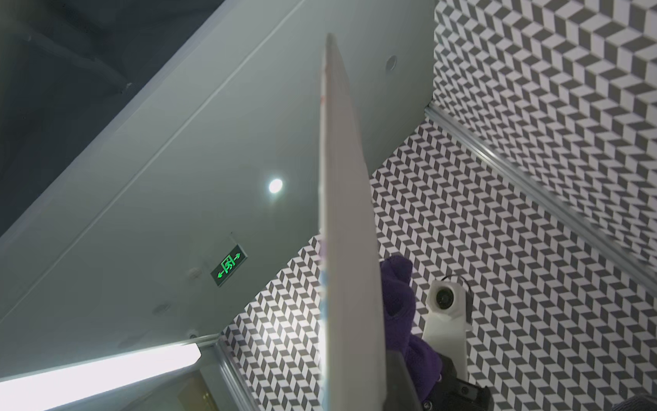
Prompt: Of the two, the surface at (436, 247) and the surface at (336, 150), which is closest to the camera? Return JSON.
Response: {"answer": "surface at (336, 150)"}

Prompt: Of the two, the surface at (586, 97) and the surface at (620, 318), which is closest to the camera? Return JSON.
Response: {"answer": "surface at (586, 97)"}

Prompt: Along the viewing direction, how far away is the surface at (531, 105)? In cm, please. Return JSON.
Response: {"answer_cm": 50.1}

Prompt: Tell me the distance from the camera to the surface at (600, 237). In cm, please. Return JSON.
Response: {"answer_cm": 57.0}

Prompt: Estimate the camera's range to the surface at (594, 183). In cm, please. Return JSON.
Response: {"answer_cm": 49.6}

